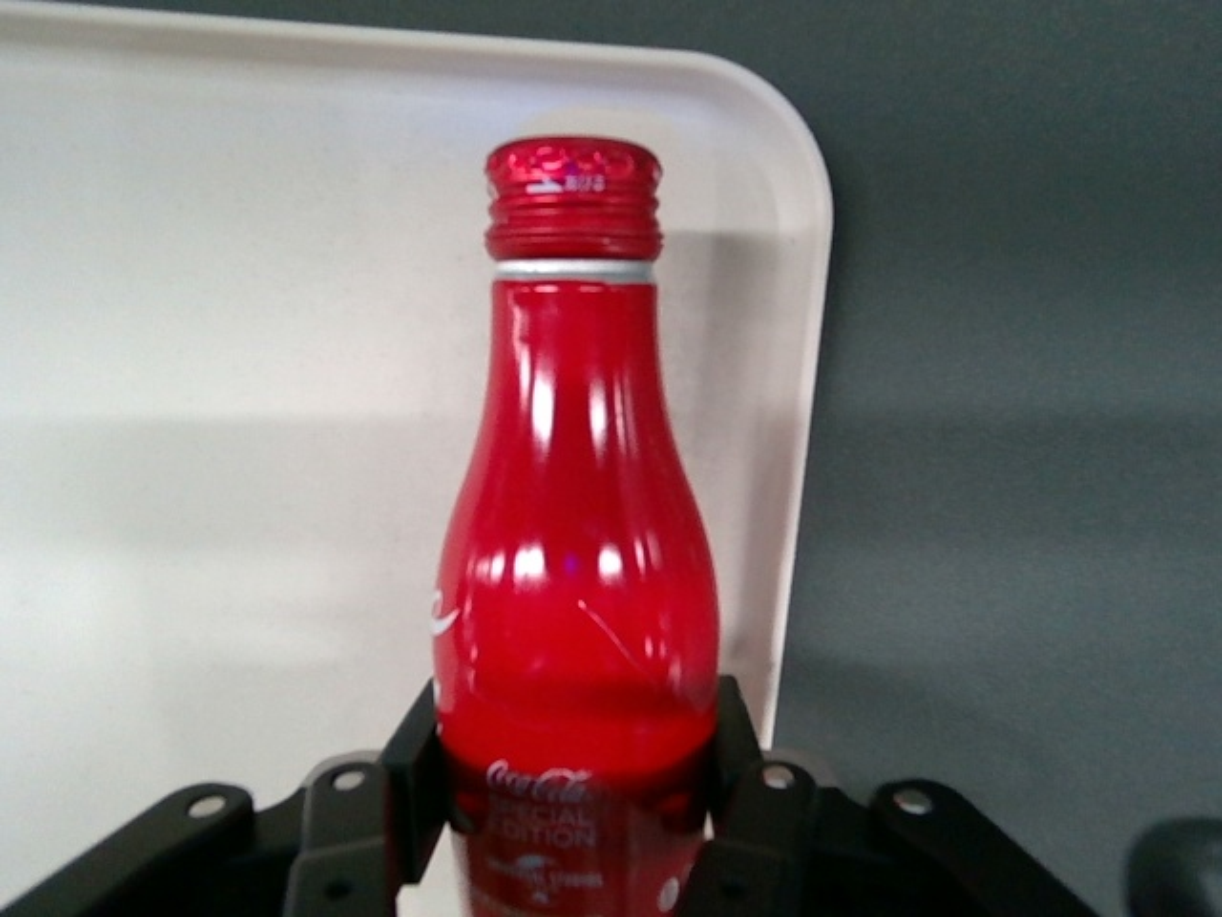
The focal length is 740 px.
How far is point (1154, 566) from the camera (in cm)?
17.6
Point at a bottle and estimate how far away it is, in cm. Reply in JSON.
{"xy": [575, 610], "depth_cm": 11.0}
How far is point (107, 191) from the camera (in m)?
0.169
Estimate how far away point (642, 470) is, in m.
0.115
